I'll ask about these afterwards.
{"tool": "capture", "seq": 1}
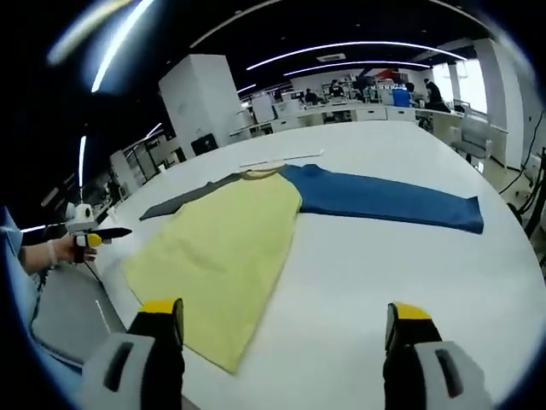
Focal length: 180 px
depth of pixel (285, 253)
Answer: 212 mm
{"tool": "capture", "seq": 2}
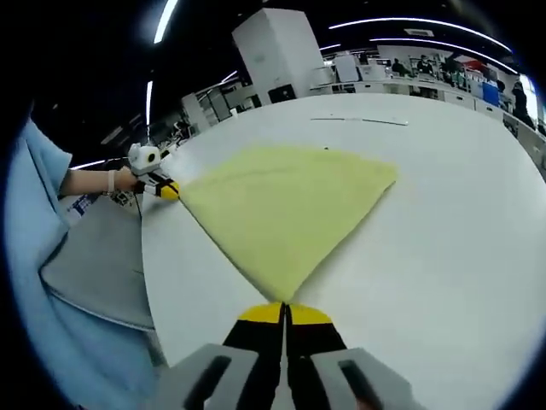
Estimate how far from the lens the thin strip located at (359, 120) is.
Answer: 383 mm
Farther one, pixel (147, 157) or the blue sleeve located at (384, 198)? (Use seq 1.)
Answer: pixel (147, 157)
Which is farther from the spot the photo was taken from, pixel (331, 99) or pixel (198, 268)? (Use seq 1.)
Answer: pixel (331, 99)
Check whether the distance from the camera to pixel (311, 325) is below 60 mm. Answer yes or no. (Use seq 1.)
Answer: no
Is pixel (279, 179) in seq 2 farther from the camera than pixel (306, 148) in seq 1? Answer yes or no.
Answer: no
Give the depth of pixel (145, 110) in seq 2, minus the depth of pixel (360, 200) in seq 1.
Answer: 3379 mm
